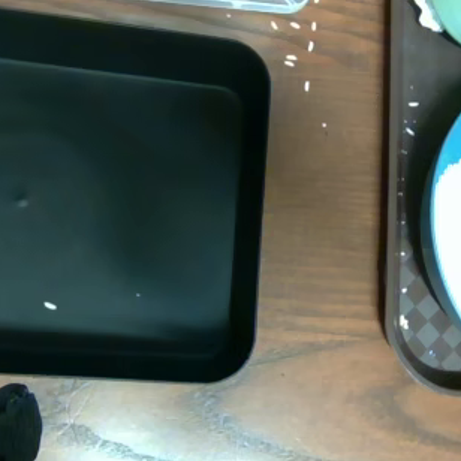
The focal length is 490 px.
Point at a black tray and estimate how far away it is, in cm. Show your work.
Location: (18, 150)
Edge pixels: (7, 371), (21, 12)
Apparent size = sqrt((21 - 7)^2 + (371 - 12)^2) = 359 px
Physical size: about 18.9 cm
Distance = focal length * physical size / apparent size = 490 * 18.9 / 359 = 25.8 cm
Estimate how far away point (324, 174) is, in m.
0.308
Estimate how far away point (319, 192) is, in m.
0.306
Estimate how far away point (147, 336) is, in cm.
27.5
